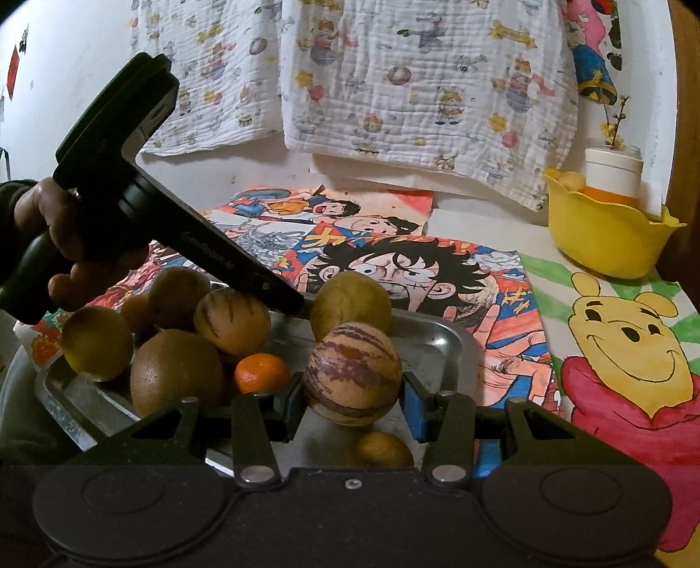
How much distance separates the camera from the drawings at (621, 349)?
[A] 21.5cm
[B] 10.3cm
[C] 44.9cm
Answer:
A
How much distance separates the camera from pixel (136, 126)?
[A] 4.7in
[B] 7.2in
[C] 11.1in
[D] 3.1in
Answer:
A
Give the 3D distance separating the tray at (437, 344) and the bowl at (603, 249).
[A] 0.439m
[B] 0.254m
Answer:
B
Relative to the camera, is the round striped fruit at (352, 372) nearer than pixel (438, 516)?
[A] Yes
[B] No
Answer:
B
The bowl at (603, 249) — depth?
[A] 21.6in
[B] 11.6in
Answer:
B
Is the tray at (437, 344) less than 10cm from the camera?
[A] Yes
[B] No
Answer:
B
